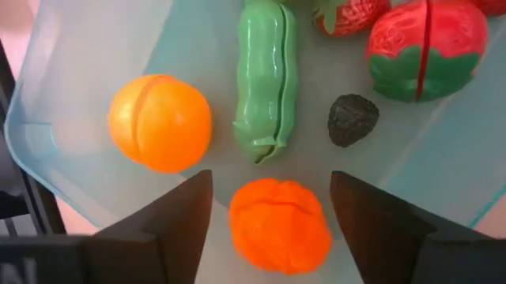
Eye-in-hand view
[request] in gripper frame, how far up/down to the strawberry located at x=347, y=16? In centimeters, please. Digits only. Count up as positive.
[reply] 6.8
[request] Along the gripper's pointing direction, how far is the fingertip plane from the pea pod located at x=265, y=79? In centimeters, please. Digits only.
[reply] 3.5
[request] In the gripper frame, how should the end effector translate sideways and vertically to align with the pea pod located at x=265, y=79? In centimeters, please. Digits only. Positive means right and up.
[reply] (-0.4, 3.9)
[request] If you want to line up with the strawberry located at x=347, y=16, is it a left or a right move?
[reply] right
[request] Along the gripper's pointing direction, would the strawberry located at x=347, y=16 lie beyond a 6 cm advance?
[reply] No.
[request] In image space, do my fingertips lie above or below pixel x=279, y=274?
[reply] Above.
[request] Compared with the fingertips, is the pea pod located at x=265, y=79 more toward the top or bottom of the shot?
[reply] Top.
